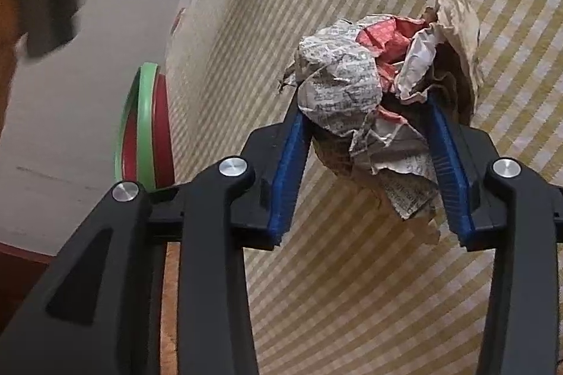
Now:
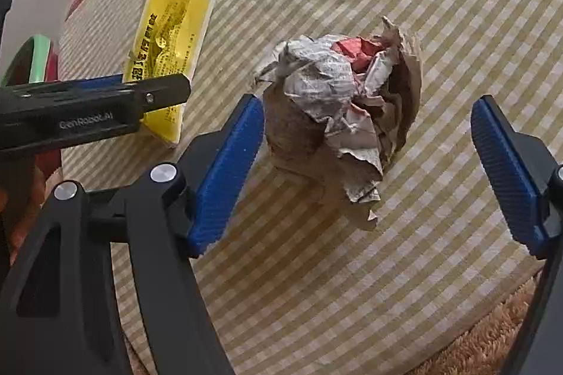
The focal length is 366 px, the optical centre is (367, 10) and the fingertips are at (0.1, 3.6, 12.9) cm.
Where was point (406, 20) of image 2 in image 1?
out of view
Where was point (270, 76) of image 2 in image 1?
[292, 81]
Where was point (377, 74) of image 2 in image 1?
[414, 64]
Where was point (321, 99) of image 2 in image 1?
[340, 111]
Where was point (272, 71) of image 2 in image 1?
[293, 75]
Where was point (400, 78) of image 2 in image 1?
[452, 57]
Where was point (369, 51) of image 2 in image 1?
[409, 32]
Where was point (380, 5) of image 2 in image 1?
out of view
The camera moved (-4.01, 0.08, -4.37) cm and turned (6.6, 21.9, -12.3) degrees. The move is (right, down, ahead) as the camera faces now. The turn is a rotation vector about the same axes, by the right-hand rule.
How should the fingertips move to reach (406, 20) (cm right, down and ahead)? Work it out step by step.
Same point in image 1: out of view, so can't triangulate
Depth by eye ≈ 20.4 cm
Right of the camera = (x - centre x) * depth / focal length = (406 - 367) * 20.4 / 366 = 2.2 cm
Down from the camera = (y - centre y) * depth / focal length = (20 - 10) * 20.4 / 366 = 0.6 cm
Offset = (right, down, depth) - fingertips = (2.2, 0.6, 20.4) - (0.1, 3.6, 12.9) = (2.1, -3.0, 7.5) cm
Between the fingers? no
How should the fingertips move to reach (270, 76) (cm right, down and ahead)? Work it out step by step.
Same point in image 1: (292, 81)
Lens distortion: small
Corrected for the turn = (292, 81) rotated by (-6.6, -21.9, 12.3) degrees = (98, 105)
Shift in x = 98 - 270 = -172 px
Pixels from centre = 98 - 367 = -269 px
Depth = (focal length * move right - pixels from centre * move ahead) / shift = (366 * (-4.01) - (-269) * (-4.37)) / (-172) = (-1467.66 - 1175.53) / (-172) = -2643.19 / (-172) = 15.4 cm
Right of the camera ≈ -4.3 cm
Down from the camera ≈ 2.9 cm
Offset = (right, down, depth) - fingertips = (-4.3, 2.9, 15.4) - (0.1, 3.6, 12.9) = (-4.4, -0.7, 2.5) cm
Between the fingers? no
